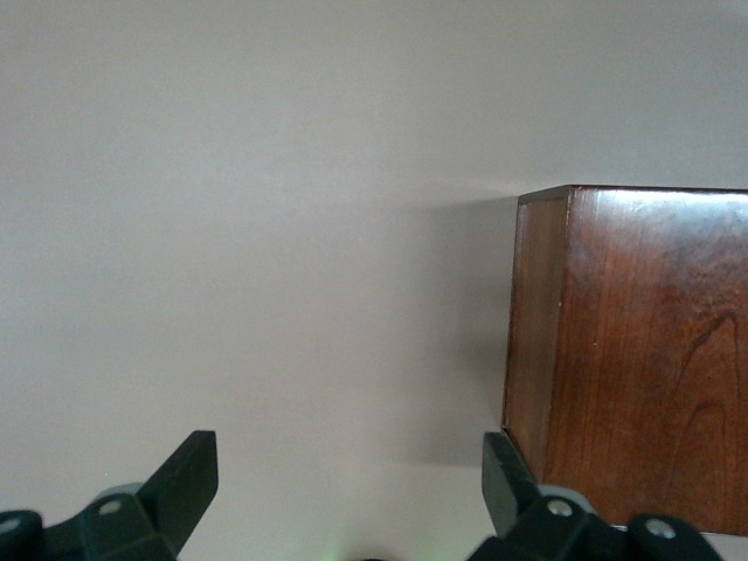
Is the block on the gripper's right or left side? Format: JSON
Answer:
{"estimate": "right"}
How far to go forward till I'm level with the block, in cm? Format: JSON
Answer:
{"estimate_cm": 27.2}
